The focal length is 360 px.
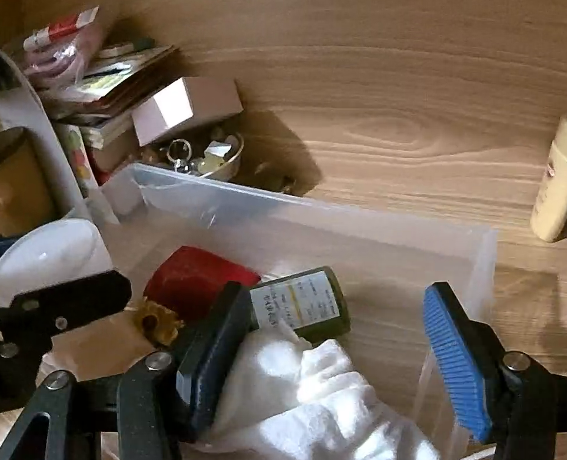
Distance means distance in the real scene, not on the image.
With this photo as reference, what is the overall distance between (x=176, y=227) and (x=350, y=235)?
16.7 cm

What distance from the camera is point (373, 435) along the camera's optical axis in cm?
8.8

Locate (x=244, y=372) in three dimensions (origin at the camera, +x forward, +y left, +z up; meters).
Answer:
(0.095, 0.012, -0.040)

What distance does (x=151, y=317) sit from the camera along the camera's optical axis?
0.216 m

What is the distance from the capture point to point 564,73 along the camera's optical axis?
0.194m

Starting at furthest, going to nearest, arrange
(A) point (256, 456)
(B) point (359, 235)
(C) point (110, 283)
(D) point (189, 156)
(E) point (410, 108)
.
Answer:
(D) point (189, 156) > (E) point (410, 108) > (B) point (359, 235) > (C) point (110, 283) > (A) point (256, 456)

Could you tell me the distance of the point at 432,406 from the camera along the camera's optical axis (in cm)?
16.6

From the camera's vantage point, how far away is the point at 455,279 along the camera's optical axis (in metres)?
0.186

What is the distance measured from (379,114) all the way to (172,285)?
0.209 meters

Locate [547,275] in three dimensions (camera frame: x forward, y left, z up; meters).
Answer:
(0.217, -0.194, -0.038)

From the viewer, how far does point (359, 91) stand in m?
0.276

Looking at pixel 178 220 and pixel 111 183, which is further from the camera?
pixel 178 220

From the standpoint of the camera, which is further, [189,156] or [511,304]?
[189,156]

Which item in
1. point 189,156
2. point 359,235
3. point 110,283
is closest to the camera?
point 110,283

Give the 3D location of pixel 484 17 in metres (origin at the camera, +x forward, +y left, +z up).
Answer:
(0.199, -0.141, 0.152)

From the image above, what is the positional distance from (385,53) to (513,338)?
0.742ft

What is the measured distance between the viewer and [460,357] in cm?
8.1

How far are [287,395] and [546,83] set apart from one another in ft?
0.904

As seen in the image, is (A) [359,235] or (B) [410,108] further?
(B) [410,108]

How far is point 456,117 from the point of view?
25.7 centimetres

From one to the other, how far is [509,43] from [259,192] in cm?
21.1

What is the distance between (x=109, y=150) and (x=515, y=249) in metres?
0.351

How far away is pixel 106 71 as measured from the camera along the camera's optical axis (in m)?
0.280
